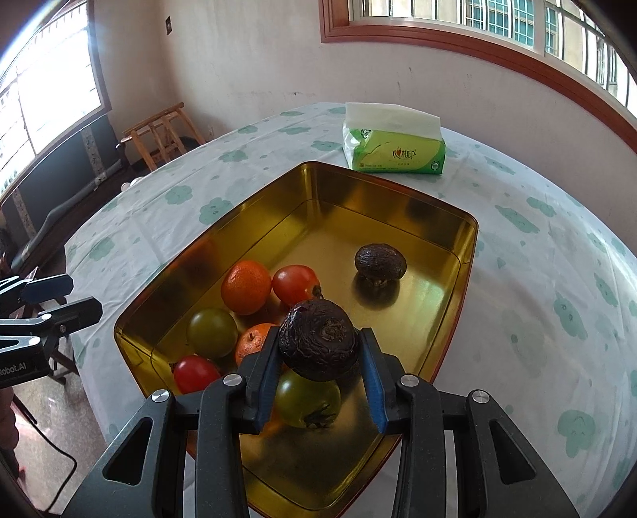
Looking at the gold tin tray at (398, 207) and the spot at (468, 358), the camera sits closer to the spot at (468, 358).
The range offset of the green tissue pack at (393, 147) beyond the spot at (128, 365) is 166 mm.
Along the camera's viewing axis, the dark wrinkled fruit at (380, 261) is 174 mm out.
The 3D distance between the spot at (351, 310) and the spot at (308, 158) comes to 259 mm.
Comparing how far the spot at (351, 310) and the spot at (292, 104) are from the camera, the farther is the spot at (292, 104).
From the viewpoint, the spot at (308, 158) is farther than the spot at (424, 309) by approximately 167 mm.
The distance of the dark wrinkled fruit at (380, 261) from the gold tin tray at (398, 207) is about 68 mm.
